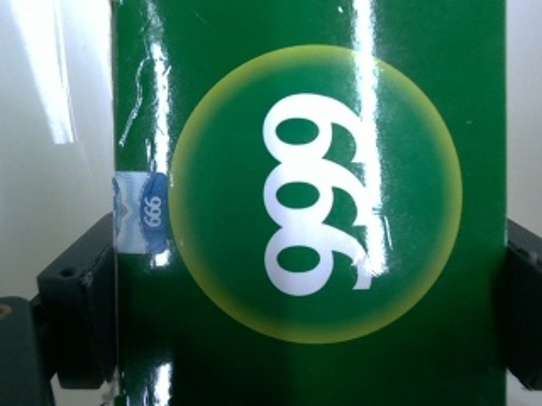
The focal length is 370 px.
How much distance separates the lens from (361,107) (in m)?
0.072

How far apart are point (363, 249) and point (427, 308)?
0.059 feet

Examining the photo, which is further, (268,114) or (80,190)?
(80,190)

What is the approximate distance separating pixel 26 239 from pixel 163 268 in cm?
13.8

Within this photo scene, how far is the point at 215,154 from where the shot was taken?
0.235ft

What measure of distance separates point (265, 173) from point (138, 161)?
0.025 meters

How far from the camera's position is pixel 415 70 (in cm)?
7.2

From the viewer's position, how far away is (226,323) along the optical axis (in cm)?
7.3

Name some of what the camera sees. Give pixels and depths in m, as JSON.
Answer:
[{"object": "green box", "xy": [309, 203], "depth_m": 0.072}]

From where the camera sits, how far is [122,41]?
70 millimetres

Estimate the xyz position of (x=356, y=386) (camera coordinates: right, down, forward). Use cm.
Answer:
(1.7, 3.7, 7.4)

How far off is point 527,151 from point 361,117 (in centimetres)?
19.1

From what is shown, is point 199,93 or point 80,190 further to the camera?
point 80,190

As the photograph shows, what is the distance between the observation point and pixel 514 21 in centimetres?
20.3

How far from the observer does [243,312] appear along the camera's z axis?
7.3 centimetres

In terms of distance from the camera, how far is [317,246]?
2.86 inches

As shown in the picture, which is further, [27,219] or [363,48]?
[27,219]

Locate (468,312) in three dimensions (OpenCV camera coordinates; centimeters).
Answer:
(4.0, 2.2, 7.5)
